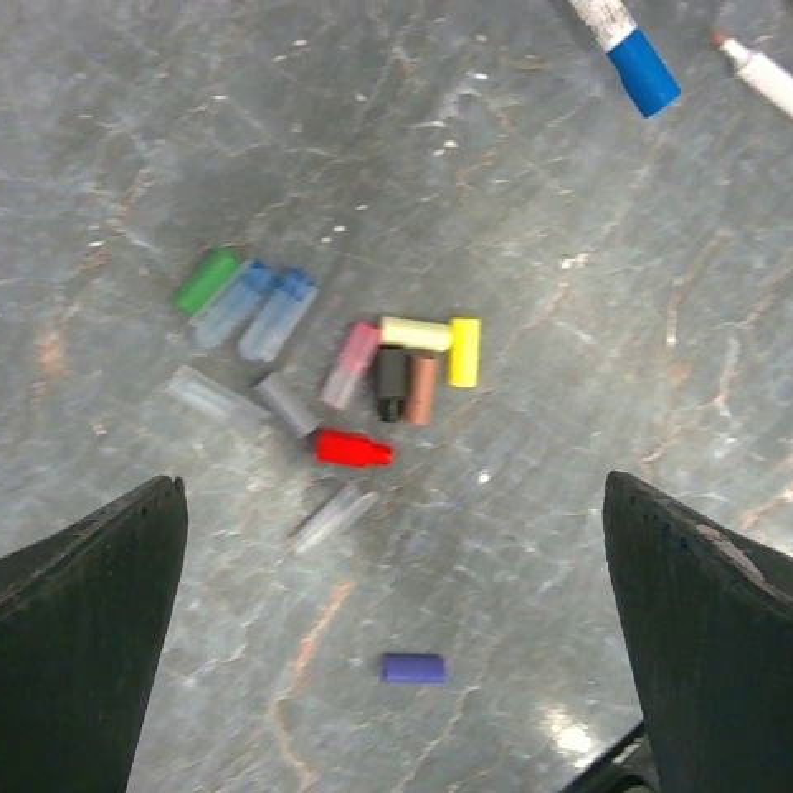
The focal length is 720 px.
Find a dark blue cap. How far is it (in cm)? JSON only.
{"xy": [407, 668], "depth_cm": 34.3}
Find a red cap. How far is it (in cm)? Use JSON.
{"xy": [344, 450], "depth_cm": 31.5}
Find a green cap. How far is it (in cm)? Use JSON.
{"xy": [217, 271], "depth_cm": 29.7}
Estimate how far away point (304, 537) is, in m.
0.33
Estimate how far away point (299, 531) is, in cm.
32.7
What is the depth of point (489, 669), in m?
0.36
